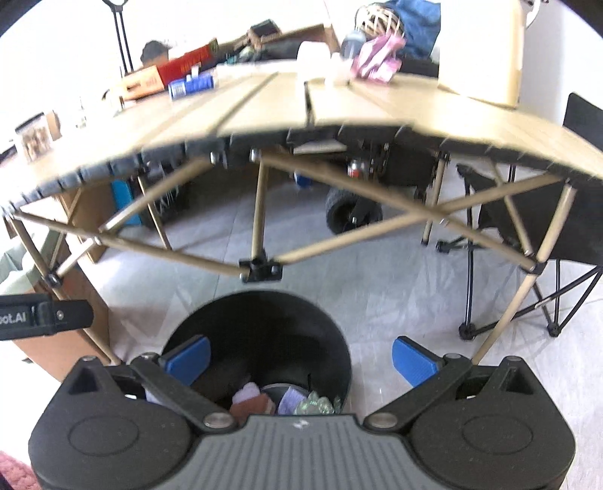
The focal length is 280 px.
- need distance pixel (517, 219) to pixel (121, 231)
Report lengths in mm.
- It comes to 1289 millimeters.
- how far pixel (489, 114) from pixel (388, 306)
Report lengths in mm.
- ~520 millimeters
- At which pixel can you see a black trash bin, and how far away, in mm? Answer 'absent' if you can't see it.
- (260, 313), 383 millimeters
- What's the depth of the crumpled pink wrapper in this frame, in mm? Answer 'absent' if you can't see it.
- I'd estimate 280 millimeters.
- Where in the image do you see the tan slatted folding tabletop, and how far from the camera (in mm)? Answer 'absent' if you can't see it.
- (339, 109), 171 millimeters
